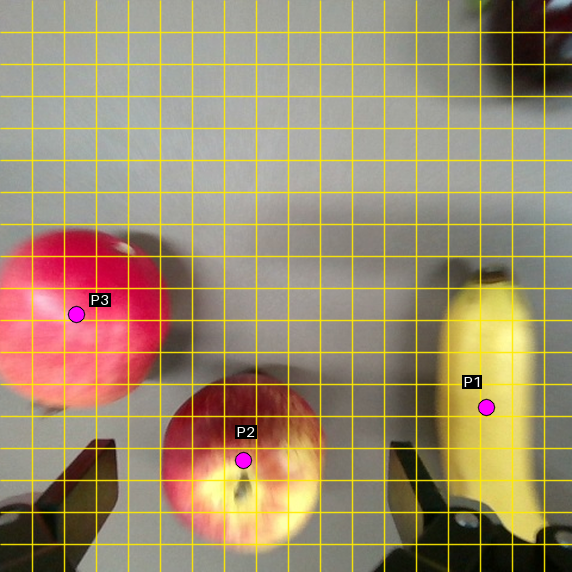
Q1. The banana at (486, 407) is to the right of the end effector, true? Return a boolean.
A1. true

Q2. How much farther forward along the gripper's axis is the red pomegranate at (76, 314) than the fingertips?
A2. 0.6 inches

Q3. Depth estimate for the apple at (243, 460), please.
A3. 7.1 inches

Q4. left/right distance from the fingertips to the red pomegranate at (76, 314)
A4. 2.6 inches left

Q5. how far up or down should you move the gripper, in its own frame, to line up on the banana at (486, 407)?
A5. 0.4 inches up

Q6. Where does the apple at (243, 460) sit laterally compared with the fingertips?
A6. 0.2 inches left

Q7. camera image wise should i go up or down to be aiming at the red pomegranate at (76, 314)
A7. up

